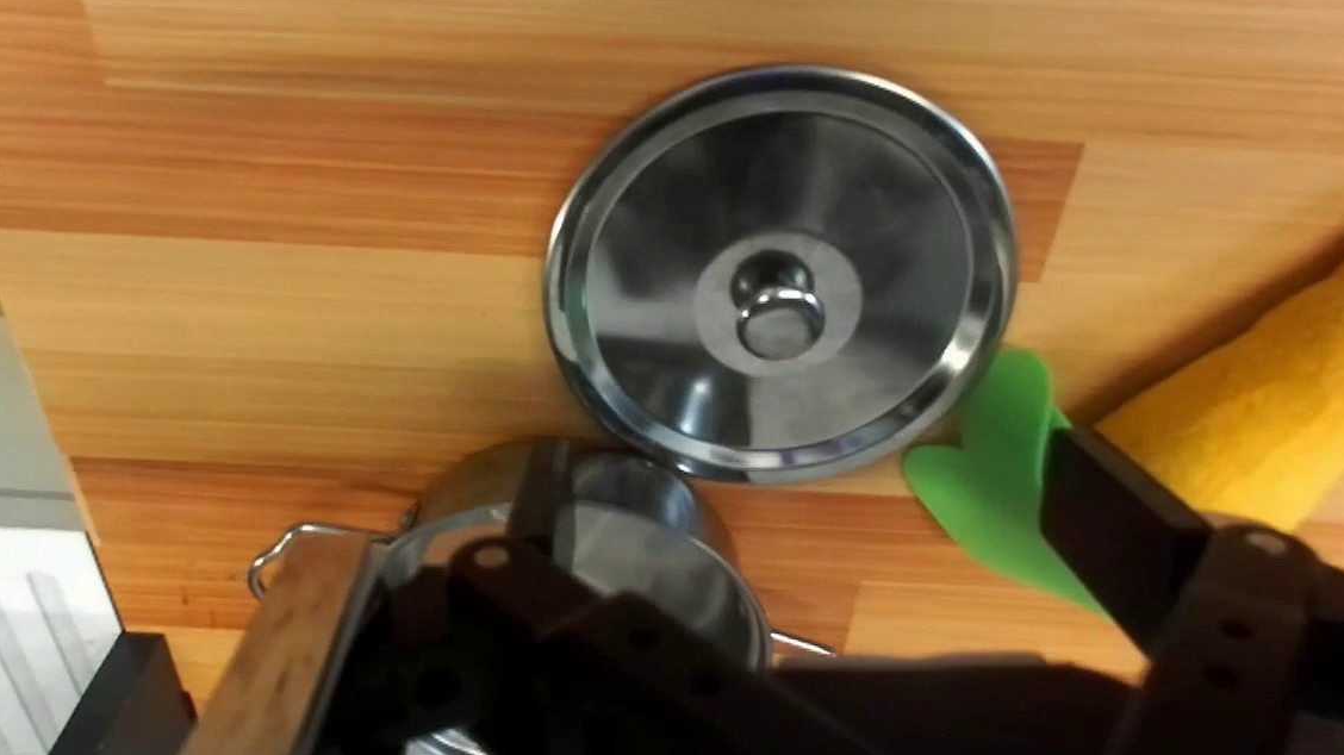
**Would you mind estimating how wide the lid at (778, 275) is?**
9.8 centimetres

